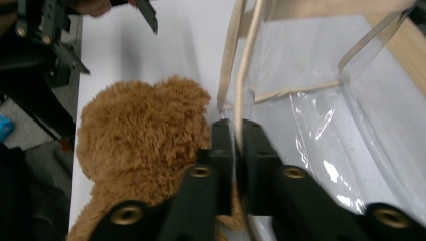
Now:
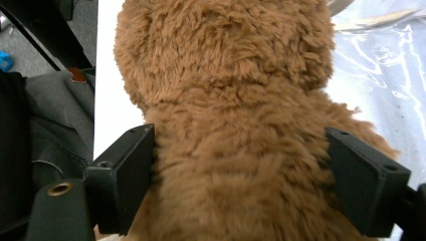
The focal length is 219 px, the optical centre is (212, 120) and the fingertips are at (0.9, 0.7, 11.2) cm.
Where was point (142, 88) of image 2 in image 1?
[90, 172]
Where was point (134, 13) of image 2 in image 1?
[84, 133]
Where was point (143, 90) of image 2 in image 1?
[91, 173]
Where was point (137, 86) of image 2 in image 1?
[88, 170]
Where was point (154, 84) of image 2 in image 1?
[96, 170]
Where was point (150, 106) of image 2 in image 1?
[96, 182]
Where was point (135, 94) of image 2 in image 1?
[89, 172]
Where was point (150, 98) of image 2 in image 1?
[95, 178]
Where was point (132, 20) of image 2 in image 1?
[83, 136]
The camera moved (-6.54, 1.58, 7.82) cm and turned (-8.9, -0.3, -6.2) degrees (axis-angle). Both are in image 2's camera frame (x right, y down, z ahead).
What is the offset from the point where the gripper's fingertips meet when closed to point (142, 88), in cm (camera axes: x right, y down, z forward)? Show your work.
Match in image 1: (90, 172)
Lens distortion: small
Without the rotation = (90, 172) rotated by (8.9, 0.3, 6.2) degrees = (91, 124)
Parallax in x = 91 - 142 = -51 px
Pixels from centre = 91 - 212 = -121 px
Depth = (focal length * move right - pixels from centre * move ahead) / parallax = (219 * (-6.54) - (-121) * 7.82) / (-51) = (-1432.26 - (-946.22)) / (-51) = -486.04 / (-51) = 9.5 cm
Right of the camera = (x - centre x) * depth / focal length = (142 - 212) * 9.5 / 219 = -3.0 cm
Down from the camera = (y - centre y) * depth / focal length = (88 - 120) * 9.5 / 219 = -1.4 cm
From the fingertips = (right, down, depth) - fingertips = (-3.0, -1.4, 9.5) - (0.9, 0.7, 11.2) = (-3.9, -2.1, -1.7) cm
Between the fingers? no
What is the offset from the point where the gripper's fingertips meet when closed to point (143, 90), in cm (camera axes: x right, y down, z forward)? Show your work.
Match in image 1: (91, 173)
Lens distortion: small
Without the rotation = (91, 173) rotated by (8.9, 0.3, 6.2) degrees = (92, 125)
Parallax in x = 92 - 143 = -51 px
Pixels from centre = 92 - 212 = -120 px
Depth = (focal length * move right - pixels from centre * move ahead) / parallax = (219 * (-6.54) - (-120) * 7.82) / (-51) = (-1432.26 - (-938.4)) / (-51) = -493.86 / (-51) = 9.7 cm
Right of the camera = (x - centre x) * depth / focal length = (143 - 212) * 9.7 / 219 = -3.1 cm
Down from the camera = (y - centre y) * depth / focal length = (90 - 120) * 9.7 / 219 = -1.3 cm
From the fingertips = (right, down, depth) - fingertips = (-3.1, -1.3, 9.7) - (0.9, 0.7, 11.2) = (-4.0, -2.0, -1.5) cm
Between the fingers? no
